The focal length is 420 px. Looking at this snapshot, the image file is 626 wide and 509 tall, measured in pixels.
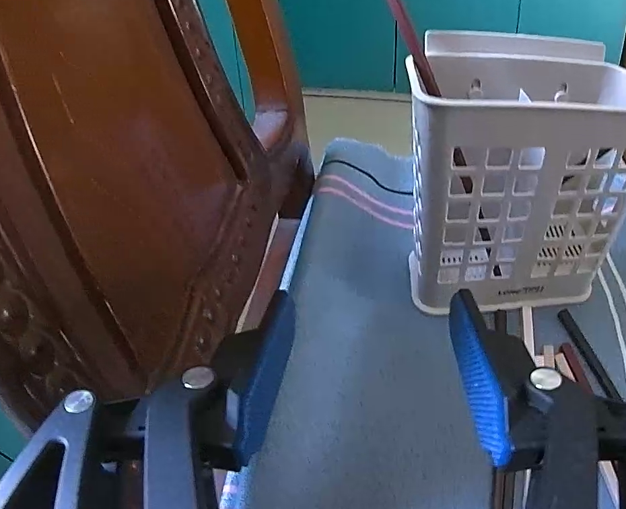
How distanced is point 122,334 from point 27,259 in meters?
0.043

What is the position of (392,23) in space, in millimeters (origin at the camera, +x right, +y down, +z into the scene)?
(252, -770, 1211)

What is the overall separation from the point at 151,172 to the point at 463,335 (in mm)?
120

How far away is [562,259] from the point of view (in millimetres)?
219

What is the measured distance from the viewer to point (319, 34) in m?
1.296

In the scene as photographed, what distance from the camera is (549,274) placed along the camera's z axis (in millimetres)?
228

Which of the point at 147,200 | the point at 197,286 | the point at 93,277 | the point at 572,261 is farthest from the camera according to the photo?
the point at 572,261

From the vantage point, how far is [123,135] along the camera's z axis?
0.130m

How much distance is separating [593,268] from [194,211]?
23.8 centimetres

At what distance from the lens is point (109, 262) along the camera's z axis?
123 millimetres

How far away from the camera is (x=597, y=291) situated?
0.816 ft

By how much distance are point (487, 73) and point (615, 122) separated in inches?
3.37

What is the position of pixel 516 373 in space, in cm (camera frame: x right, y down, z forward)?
(4.2, 2.7, 7.8)

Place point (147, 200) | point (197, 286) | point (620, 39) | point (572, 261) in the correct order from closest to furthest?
1. point (147, 200)
2. point (197, 286)
3. point (572, 261)
4. point (620, 39)

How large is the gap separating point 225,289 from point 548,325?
0.670 ft

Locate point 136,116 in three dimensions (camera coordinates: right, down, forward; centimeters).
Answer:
(-6.6, -4.8, 13.7)

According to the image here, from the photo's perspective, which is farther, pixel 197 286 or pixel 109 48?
pixel 197 286

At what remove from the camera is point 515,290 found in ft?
0.789

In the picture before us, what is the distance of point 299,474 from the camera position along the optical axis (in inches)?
7.37

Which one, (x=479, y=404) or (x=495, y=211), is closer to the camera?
(x=479, y=404)

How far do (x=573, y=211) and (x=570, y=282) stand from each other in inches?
2.63

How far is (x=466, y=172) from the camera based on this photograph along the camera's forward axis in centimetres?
18.3

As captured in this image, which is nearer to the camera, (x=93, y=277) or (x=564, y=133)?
(x=93, y=277)
